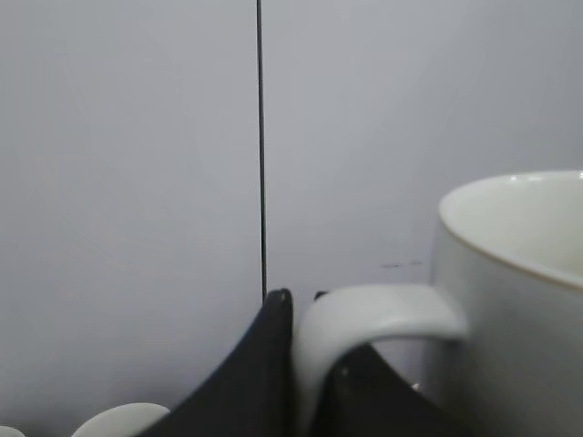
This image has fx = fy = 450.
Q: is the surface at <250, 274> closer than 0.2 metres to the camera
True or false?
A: False.
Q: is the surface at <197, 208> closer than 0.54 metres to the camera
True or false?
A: True.
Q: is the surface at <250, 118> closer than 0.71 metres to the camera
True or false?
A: True.
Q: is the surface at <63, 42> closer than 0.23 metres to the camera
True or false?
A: False.
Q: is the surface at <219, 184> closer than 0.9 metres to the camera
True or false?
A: True.
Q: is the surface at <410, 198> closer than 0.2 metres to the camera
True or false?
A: False.
